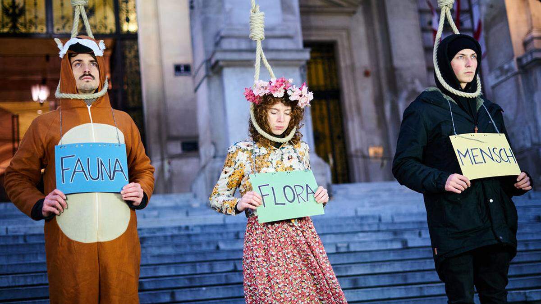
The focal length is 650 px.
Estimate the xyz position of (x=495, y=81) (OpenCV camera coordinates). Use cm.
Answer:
(400, -125, 1154)

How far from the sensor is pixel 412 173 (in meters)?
3.95

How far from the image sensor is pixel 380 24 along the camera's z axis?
1515 cm

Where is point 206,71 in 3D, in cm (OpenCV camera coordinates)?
(-100, -125, 1006)

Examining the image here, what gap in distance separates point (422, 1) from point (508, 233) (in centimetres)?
1282

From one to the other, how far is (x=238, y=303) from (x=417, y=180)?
7.48 ft

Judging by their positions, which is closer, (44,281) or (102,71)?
(102,71)

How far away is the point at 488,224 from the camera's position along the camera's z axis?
12.6 feet

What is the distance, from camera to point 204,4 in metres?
10.3

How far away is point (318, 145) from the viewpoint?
49.5ft

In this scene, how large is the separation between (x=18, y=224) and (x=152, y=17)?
23.9ft

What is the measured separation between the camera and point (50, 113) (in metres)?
4.04

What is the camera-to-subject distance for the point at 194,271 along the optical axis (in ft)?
20.4

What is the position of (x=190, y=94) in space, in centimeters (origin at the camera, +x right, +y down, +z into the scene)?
(-177, -128, 1432)

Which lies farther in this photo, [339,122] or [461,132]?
[339,122]

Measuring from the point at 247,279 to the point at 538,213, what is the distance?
545 cm

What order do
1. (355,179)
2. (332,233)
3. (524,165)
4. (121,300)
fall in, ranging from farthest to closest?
(355,179), (524,165), (332,233), (121,300)

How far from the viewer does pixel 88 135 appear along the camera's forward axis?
392 cm

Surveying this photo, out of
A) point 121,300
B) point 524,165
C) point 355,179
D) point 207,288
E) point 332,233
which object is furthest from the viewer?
point 355,179

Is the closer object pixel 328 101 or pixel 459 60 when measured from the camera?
pixel 459 60

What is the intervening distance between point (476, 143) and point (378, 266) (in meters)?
2.51

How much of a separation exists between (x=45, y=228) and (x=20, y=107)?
14710 millimetres

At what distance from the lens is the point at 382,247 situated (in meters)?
6.79
